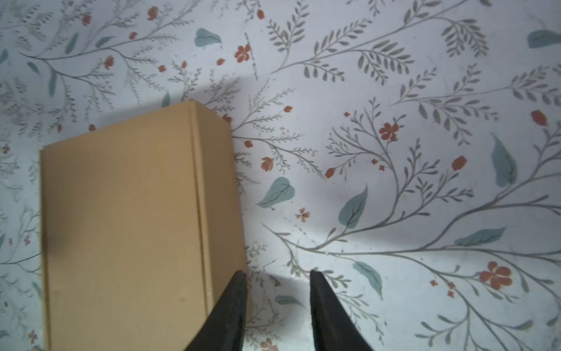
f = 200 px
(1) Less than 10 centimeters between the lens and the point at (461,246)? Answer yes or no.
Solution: No.
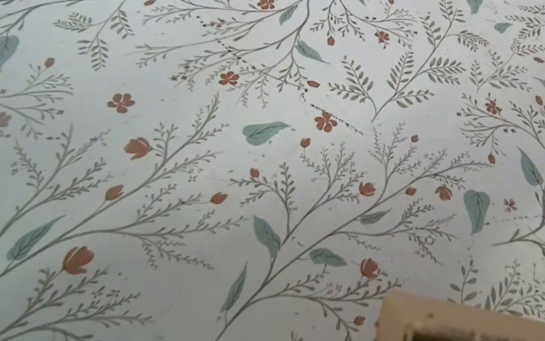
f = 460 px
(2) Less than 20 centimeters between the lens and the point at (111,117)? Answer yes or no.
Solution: No.
